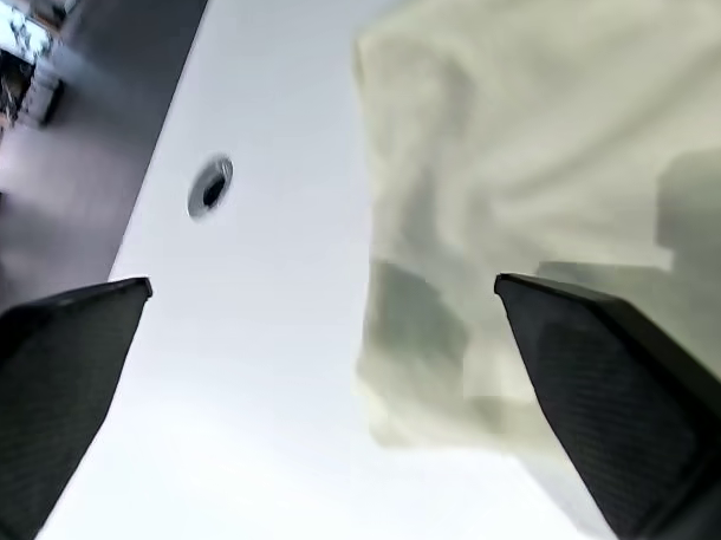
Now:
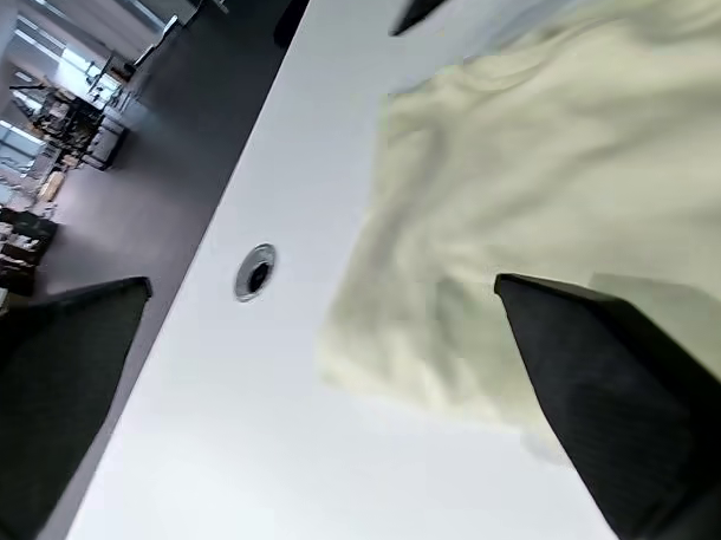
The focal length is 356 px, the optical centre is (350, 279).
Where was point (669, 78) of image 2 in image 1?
out of view
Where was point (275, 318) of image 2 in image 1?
[236, 225]
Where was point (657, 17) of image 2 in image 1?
out of view
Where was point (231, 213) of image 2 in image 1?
[178, 131]
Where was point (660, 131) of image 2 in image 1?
out of view
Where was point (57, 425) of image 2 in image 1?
on the gripper
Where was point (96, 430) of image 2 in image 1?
on the gripper
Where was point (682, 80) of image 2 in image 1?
out of view
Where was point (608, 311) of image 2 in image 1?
on the gripper
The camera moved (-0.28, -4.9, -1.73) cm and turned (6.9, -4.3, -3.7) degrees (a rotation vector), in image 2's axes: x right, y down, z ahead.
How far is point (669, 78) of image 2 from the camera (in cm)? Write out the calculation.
Same point in image 1: out of view, so can't triangulate
Depth by eye ≈ 16.9 cm
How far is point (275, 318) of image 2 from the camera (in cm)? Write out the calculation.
Same point in image 1: (236, 225)
Lens distortion: small
Corrected for the turn = (236, 225) rotated by (-6.9, 4.3, 3.7) degrees = (268, 263)
Shift in y = 263 - 318 = -55 px
Pixels from centre = 263 - 279 = -16 px
Depth = (focal length · move down - pixels from centre · move ahead) / shift = (356 · (-4.9) - (-16) · (-1.73)) / (-55) = (-1744.4 - 27.68) / (-55) = -1772.08 / (-55) = 32.2 cm
